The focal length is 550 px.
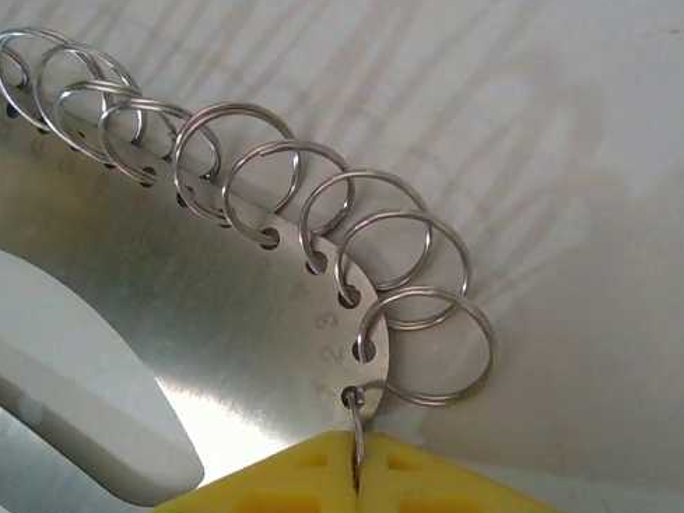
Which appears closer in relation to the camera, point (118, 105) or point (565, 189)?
point (565, 189)

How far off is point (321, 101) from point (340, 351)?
4.7 cm

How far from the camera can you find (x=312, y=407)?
10.2 cm

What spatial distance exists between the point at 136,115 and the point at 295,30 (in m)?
0.04

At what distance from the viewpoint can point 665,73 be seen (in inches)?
3.43

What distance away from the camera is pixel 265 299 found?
0.10 m

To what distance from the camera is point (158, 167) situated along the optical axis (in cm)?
11.3

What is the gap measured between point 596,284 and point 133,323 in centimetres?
9.0

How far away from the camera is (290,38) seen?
107 mm

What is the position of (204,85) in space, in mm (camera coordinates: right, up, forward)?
(-28, 35, 113)

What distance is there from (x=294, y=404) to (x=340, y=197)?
0.130ft

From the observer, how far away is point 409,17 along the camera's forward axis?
0.10 metres

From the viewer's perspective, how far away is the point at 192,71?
0.11 m

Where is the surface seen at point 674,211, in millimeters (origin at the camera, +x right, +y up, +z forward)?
(53, 7, 86)

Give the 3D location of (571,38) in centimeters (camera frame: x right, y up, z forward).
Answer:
(3.9, 3.7, 9.2)

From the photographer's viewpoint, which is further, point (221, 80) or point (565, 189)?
point (221, 80)

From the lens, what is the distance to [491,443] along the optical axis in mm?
94

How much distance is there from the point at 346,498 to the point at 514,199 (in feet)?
0.18

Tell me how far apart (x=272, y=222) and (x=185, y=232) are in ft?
0.06

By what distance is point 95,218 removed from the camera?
0.386 ft

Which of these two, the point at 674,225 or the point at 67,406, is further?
the point at 67,406
